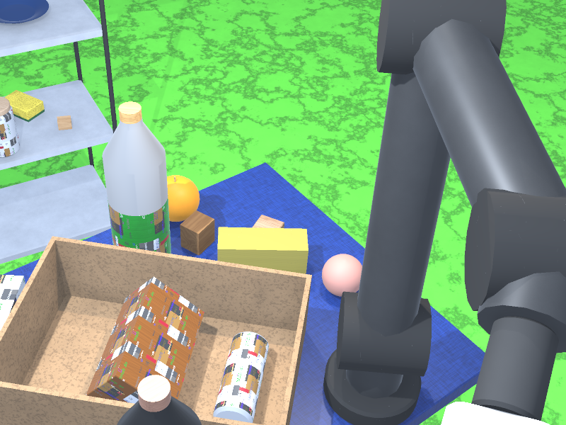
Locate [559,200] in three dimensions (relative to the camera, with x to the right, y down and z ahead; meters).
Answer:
(0.222, -0.010, 0.630)

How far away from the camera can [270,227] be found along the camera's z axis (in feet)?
4.239

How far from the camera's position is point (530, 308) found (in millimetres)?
590

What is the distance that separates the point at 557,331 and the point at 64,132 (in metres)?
1.675

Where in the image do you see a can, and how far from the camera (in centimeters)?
(242, 377), 104.9 centimeters

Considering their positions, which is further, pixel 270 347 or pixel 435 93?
pixel 270 347

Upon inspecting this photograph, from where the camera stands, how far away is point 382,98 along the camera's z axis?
2846mm

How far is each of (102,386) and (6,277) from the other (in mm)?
288

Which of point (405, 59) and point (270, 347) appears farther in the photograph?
point (270, 347)

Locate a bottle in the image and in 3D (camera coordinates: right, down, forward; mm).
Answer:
[136, 184], at (-203, -39, 1091)

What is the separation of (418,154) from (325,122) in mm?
1895

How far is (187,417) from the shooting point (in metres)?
0.763

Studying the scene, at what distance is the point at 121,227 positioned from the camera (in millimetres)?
1150

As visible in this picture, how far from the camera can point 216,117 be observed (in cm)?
270.1

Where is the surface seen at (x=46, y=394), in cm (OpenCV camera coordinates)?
(-28.3, 21.8, 94.0)

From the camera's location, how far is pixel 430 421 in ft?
6.028

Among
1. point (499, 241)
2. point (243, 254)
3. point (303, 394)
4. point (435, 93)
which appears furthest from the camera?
point (243, 254)

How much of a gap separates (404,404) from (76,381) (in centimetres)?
45.2

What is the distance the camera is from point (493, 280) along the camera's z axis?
609 millimetres

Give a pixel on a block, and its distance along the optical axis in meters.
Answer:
(264,248), 1.225 meters
